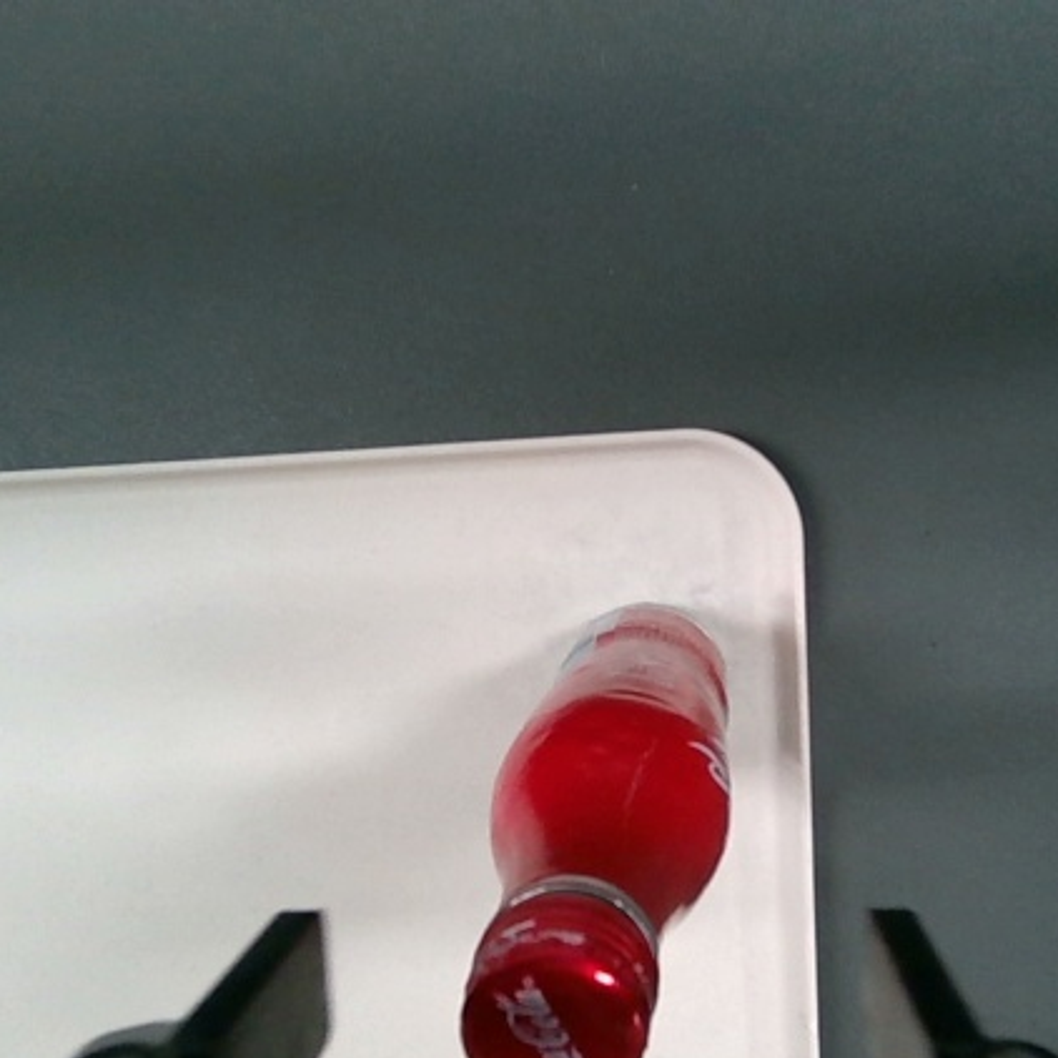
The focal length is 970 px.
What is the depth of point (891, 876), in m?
0.319
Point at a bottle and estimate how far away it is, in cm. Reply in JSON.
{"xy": [610, 816], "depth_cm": 17.6}
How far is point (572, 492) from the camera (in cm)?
30.1
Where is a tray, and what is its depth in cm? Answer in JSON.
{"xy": [159, 703], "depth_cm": 32.0}
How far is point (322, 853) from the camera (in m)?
0.326
